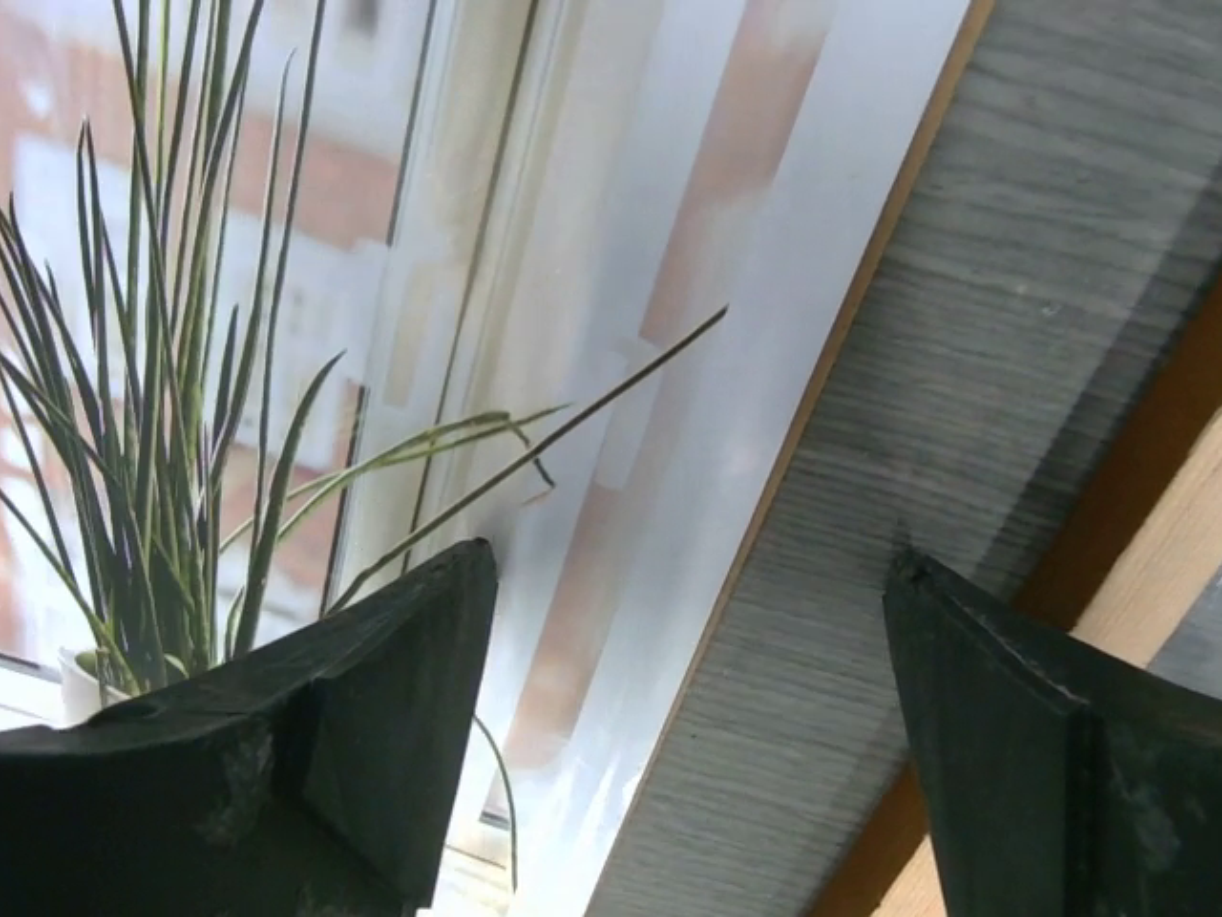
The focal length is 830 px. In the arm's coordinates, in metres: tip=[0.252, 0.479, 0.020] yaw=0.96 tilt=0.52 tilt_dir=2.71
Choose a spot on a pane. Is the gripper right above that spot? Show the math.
Pane: pixel (14, 62)
Going straight down, the gripper lands at: (688, 564)
Error right in the image ≈ -0.103 m
Error up in the image ≈ 0.084 m
Image right, in the arm's axes = (cos(yaw), sin(yaw)) = (cos(0.96), sin(0.96)) = (0.574, 0.819)
Image up, in the arm's axes = (-sin(yaw), cos(yaw)) = (-0.819, 0.574)
Move = error right × image right + error up × image up = -0.103 × (0.574, 0.819) + 0.084 × (-0.819, 0.574) = (-0.128, -0.036) m
Goal = tip + move = (0.252, 0.479) + (-0.128, -0.036) = (0.124, 0.443) m
Distance to move = √((-0.128)² + (-0.036)²) = 0.133 m
Lined up (within 0.02 m)? 0.133 ≥ 0.02, so no
